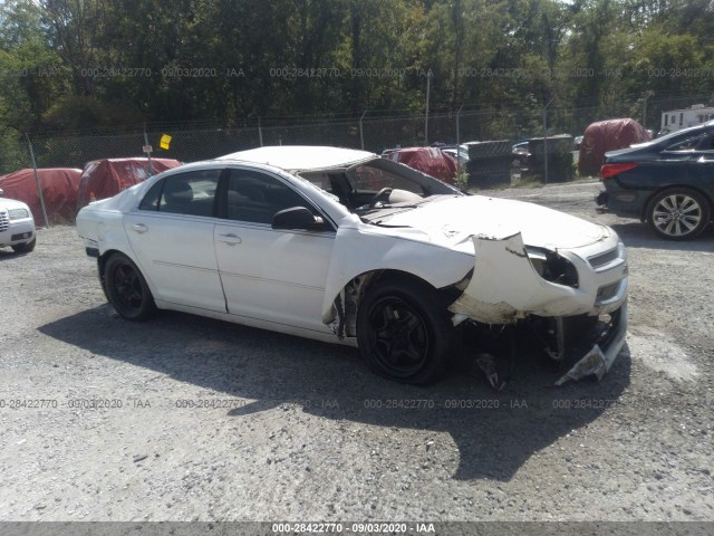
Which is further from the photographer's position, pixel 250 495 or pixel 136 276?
pixel 136 276

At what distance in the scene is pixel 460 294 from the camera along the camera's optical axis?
416 centimetres

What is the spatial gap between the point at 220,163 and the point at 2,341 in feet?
9.14

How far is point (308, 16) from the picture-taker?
30328mm

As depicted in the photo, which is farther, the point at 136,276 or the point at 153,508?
the point at 136,276

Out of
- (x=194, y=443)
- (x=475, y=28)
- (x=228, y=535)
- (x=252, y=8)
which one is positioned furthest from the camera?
(x=475, y=28)

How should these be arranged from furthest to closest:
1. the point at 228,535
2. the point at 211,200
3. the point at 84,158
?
1. the point at 84,158
2. the point at 211,200
3. the point at 228,535

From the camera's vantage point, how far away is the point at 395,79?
33.0 meters

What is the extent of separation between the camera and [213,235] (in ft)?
17.2

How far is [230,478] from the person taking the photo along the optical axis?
3398mm

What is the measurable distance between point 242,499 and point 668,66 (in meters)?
42.2

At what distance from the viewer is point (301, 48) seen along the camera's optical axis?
31.0 m

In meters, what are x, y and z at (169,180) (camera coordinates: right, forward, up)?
(-1.76, 5.82, 0.82)

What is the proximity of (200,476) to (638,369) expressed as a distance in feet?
9.97

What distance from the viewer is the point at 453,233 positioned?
4.22m

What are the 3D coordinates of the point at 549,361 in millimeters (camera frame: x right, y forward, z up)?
(1353, 4375, -655)

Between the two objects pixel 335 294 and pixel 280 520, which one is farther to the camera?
pixel 335 294

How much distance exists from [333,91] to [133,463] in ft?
97.4

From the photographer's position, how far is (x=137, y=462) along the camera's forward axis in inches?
143

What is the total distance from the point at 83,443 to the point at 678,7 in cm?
5600

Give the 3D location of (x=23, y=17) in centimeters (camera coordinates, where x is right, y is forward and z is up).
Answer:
(-2103, 3928, 1582)

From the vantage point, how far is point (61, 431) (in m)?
4.10

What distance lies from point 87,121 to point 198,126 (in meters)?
5.51
